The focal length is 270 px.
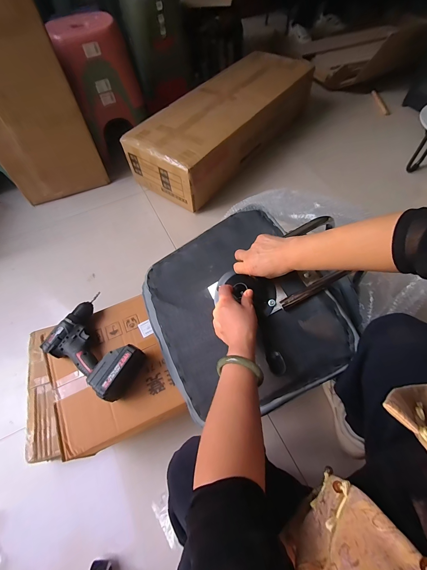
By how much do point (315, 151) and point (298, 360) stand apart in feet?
5.00

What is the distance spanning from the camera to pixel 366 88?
166.8 cm

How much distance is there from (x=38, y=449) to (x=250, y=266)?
0.71 metres

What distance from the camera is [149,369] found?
2.047ft

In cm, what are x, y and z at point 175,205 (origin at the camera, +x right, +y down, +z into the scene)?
(-17.4, -36.6, 123.3)

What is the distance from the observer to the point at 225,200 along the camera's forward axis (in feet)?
4.19

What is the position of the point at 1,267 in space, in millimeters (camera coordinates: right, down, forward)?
(-862, -70, 1081)

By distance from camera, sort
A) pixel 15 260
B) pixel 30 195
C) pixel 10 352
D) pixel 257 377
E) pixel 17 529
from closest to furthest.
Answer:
1. pixel 257 377
2. pixel 17 529
3. pixel 10 352
4. pixel 15 260
5. pixel 30 195

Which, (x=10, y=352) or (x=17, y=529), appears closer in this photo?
(x=17, y=529)

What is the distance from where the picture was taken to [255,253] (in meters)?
0.49

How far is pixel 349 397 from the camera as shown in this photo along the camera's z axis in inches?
18.67

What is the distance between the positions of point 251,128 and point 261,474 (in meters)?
1.29

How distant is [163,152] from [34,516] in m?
1.21

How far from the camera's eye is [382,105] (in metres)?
1.62

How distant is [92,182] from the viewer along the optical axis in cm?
127.6

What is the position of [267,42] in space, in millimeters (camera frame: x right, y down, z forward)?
(406, -1824, 2008)

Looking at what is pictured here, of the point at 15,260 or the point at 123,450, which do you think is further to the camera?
the point at 15,260

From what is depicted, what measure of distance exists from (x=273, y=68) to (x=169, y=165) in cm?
92.8

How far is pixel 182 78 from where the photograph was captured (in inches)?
57.81

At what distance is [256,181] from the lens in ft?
4.50

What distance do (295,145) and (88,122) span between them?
1.14 metres

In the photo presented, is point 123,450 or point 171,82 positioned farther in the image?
point 171,82

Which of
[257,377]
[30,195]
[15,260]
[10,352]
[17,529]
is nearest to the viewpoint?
[257,377]
